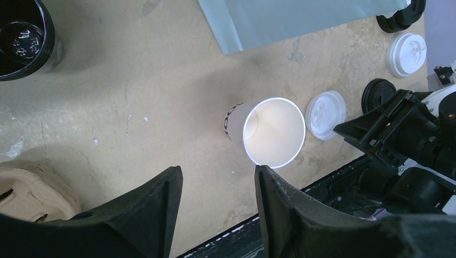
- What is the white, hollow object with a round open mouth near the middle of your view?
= It is a white cup.
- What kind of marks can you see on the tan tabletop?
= Faint blotches and scuffs
- left/right distance from the fingertips to the black cup at <23, 37>
Report lengths in mm. Positive means right.
= -219
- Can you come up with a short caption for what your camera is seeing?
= A robot gripper reaches over a tan table with cups and lids scattered around.
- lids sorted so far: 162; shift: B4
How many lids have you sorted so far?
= 162 lids
